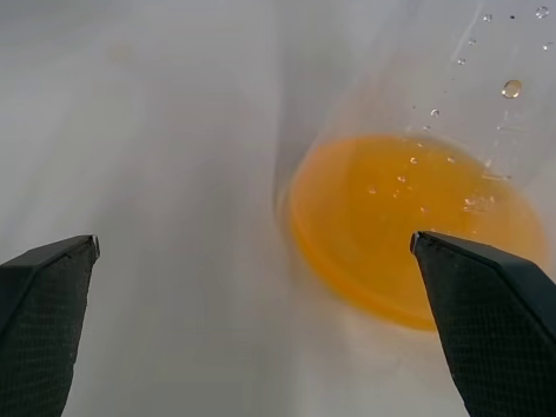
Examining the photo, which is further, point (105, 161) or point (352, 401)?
point (105, 161)

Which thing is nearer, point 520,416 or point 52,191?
point 520,416

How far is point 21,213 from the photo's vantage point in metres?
0.174

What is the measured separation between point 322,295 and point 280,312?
17 millimetres

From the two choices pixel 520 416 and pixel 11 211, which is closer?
pixel 520 416

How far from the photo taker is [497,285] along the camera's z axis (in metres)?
0.075

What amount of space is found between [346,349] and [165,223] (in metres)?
0.084

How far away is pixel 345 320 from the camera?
0.533 feet

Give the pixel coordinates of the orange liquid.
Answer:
(409, 224)

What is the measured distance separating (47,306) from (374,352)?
4.45 inches

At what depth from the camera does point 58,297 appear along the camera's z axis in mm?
76

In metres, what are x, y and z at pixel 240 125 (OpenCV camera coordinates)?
(-0.019, -0.041, 0.229)

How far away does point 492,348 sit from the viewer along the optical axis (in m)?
0.076

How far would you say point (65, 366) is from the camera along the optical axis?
0.256 ft

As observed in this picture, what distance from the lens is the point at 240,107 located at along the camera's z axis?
0.785ft

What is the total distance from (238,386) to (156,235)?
68mm

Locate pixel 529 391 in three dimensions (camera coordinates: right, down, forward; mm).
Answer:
(35, 26, 68)

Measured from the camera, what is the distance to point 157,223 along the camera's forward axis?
182 mm
